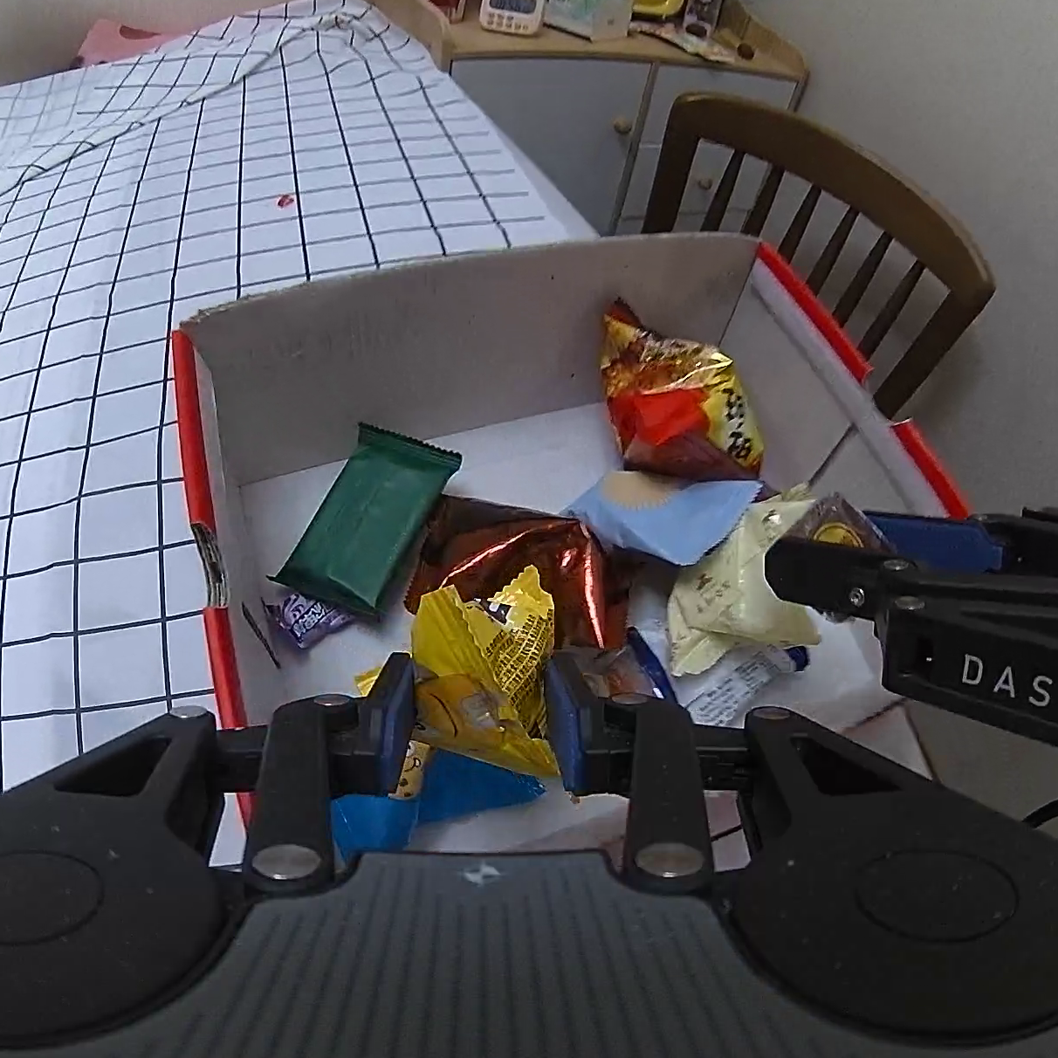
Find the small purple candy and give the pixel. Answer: <308, 617>
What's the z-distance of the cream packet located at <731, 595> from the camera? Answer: The cream packet located at <731, 595> sits about 247 mm away.
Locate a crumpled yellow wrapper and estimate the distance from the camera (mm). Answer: <487, 656>, 134 mm
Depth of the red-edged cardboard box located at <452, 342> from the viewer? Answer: Estimated at 287 mm.
